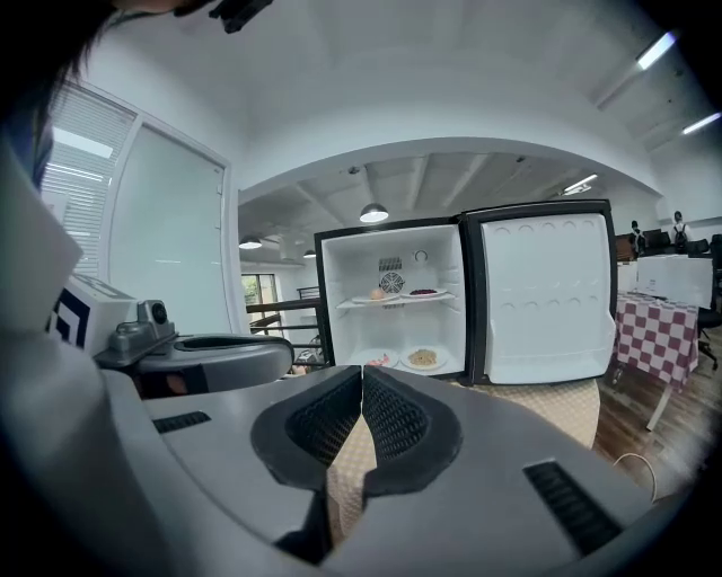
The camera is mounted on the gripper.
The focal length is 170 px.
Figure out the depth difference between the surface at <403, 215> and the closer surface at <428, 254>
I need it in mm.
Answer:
3940
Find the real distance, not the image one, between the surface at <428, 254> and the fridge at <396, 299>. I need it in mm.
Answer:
249
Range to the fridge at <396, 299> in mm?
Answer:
498
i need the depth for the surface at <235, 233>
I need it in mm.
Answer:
1361
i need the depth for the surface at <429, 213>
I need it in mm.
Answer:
4480
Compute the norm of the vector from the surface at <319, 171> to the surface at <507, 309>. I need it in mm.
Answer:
1694
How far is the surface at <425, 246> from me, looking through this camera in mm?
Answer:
613
